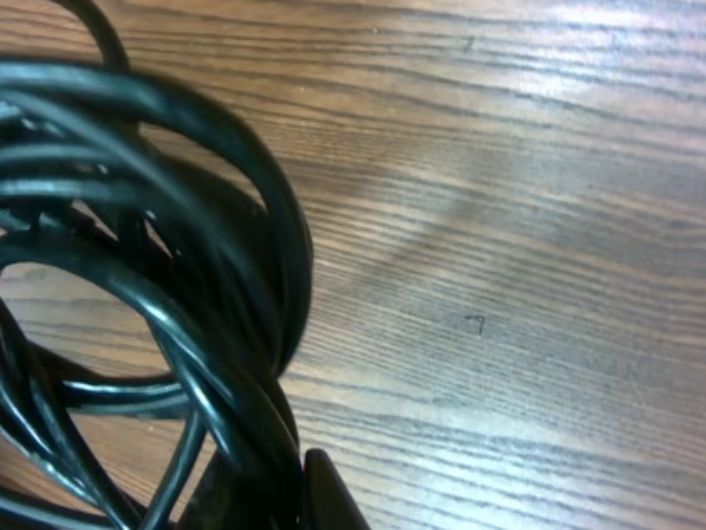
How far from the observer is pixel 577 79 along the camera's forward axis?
199mm

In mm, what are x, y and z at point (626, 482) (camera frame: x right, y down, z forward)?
(106, 85, 224)

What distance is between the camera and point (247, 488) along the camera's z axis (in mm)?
76

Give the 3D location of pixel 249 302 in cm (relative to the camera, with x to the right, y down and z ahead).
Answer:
(-1.7, 0.6, 8.9)

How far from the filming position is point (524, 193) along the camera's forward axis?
21.4 centimetres

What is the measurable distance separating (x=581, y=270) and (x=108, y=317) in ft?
0.822

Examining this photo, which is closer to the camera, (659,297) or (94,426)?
(659,297)

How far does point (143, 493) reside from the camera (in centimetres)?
33.1

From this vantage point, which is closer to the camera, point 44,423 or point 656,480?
point 44,423

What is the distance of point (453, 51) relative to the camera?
0.692 feet

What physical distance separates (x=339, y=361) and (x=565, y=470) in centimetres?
10.5

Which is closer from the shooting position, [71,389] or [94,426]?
[71,389]

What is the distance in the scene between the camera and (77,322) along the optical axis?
12.56 inches

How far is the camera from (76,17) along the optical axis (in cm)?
26.7

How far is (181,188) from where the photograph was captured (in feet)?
0.257

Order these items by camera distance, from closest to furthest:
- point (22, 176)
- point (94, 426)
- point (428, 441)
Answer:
point (22, 176) < point (428, 441) < point (94, 426)

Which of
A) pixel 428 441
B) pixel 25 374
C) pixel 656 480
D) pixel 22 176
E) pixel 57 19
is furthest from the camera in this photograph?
pixel 57 19

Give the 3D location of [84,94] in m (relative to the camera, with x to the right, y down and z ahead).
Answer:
(-0.039, -0.025, 0.075)

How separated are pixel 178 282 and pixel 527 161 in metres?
0.162

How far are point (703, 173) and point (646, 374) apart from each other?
0.242 feet

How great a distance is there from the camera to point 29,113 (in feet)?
0.245

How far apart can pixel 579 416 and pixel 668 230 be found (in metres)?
0.078
